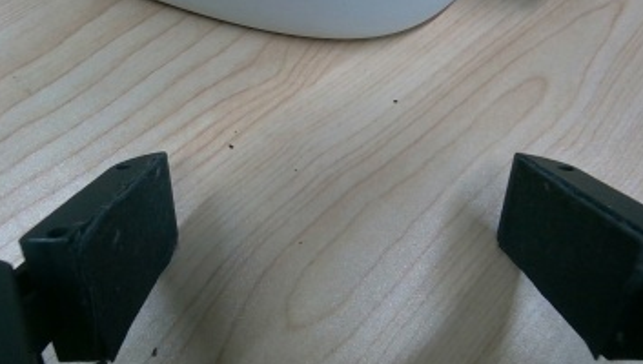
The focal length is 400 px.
Operator: Which is closer to where the photo was taken from, the point at column 567, row 104 or the point at column 500, row 293?
Robot: the point at column 500, row 293
Operator: Is the point at column 525, row 102 nearer to the camera than the point at column 148, row 166, or the other way round?
Robot: the point at column 148, row 166
Operator: please estimate depth for the point at column 133, row 219
Robot: about 75 mm
Operator: The point at column 418, row 248 is further than the point at column 26, row 284 by how much?
Robot: about 40 mm
